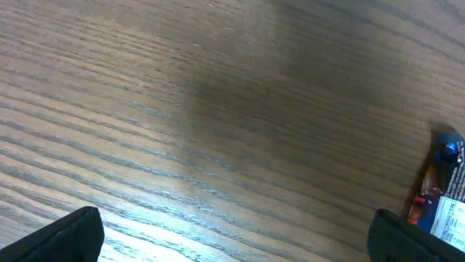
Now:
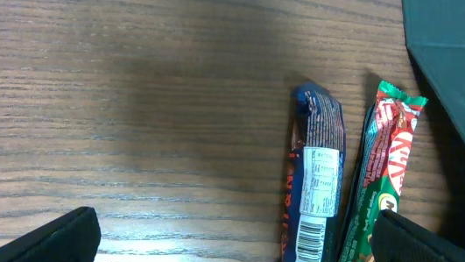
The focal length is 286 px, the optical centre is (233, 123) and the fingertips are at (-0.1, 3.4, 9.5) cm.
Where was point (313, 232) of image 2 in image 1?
out of view
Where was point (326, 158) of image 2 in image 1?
out of view
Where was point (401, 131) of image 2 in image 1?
out of view
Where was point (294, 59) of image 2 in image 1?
[443, 103]
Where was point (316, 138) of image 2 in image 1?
[460, 191]
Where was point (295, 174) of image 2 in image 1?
[421, 219]
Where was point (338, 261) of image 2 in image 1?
out of view
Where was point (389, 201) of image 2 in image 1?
out of view
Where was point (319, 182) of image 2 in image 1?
[452, 238]
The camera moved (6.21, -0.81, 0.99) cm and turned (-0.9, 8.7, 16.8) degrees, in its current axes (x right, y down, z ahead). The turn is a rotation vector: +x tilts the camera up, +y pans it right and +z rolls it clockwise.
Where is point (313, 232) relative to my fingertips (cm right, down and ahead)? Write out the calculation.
Match in image 1: out of view, so can't triangulate
Depth by eye: about 16.8 cm
Right of the camera = (x - centre x) * depth / focal length = (313 - 233) * 16.8 / 286 = 4.7 cm
Down from the camera = (y - centre y) * depth / focal length = (232 - 123) * 16.8 / 286 = 6.4 cm
Offset = (right, down, depth) - fingertips = (4.7, 6.4, 16.8) - (-0.1, 3.4, 9.5) = (4.8, 3.0, 7.3) cm
Would closing now pinch that exact spot? no
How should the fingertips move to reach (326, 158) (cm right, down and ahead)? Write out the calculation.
Match in image 1: out of view, so can't triangulate
Depth by eye: about 17.4 cm
Right of the camera = (x - centre x) * depth / focal length = (326 - 233) * 17.4 / 286 = 5.7 cm
Down from the camera = (y - centre y) * depth / focal length = (158 - 123) * 17.4 / 286 = 2.1 cm
Offset = (right, down, depth) - fingertips = (5.7, 2.1, 17.4) - (-0.1, 3.4, 9.5) = (5.8, -1.3, 7.9) cm
Would closing now pinch that exact spot? no
